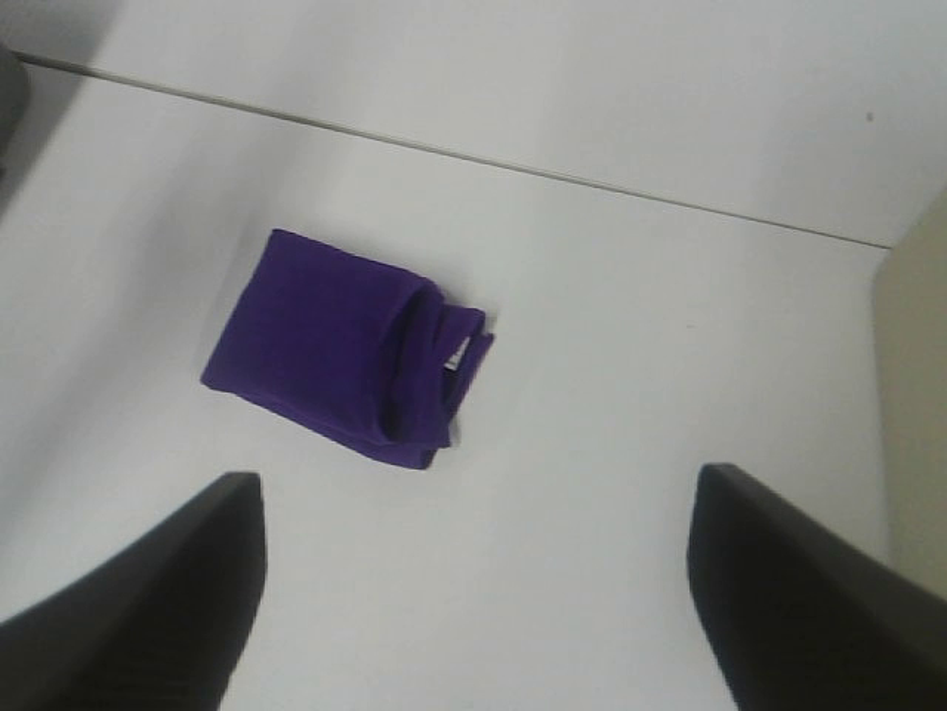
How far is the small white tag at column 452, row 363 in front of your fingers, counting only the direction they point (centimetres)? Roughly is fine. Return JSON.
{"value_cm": 35}
